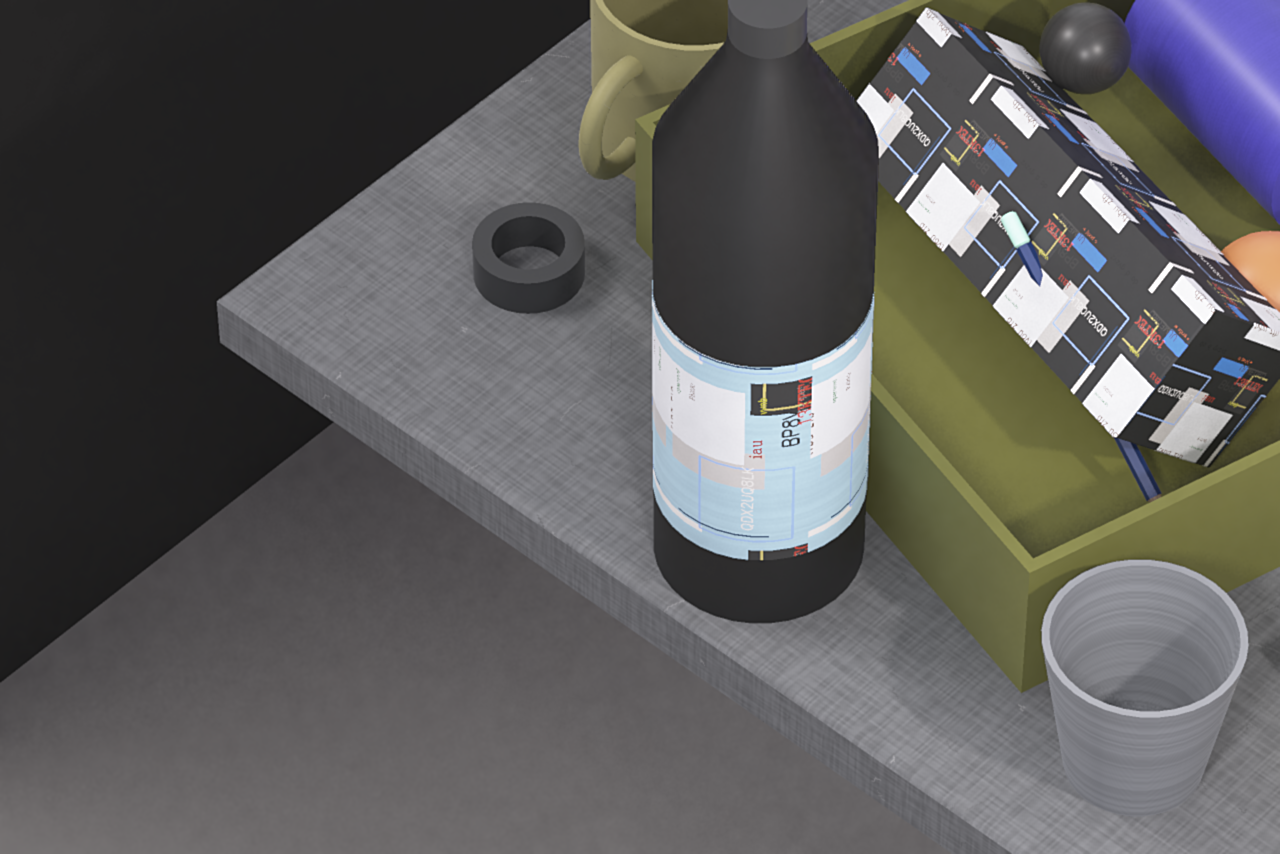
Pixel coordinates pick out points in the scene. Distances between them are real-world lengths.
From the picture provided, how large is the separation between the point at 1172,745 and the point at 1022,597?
9.2 cm

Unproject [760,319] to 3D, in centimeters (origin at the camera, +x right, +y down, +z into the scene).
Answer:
(4.7, -4.2, 225.0)

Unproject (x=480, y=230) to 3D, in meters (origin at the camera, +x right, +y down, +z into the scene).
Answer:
(-0.069, -0.085, 2.511)

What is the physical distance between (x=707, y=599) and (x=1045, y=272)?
19.8cm

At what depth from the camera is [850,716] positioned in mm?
2352

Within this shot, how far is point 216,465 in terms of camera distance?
3.203 meters

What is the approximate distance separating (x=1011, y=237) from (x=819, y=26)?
237 millimetres

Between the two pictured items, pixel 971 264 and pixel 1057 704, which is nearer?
pixel 1057 704

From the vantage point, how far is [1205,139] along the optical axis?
2527mm

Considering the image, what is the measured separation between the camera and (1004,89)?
2449mm

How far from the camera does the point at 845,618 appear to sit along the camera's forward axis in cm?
238.7

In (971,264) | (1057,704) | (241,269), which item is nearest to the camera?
(1057,704)

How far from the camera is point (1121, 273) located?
239.2 cm

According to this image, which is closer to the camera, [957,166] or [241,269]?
[957,166]

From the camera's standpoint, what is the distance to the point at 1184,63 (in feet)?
8.278

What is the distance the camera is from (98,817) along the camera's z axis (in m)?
3.086

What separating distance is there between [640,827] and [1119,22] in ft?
2.373
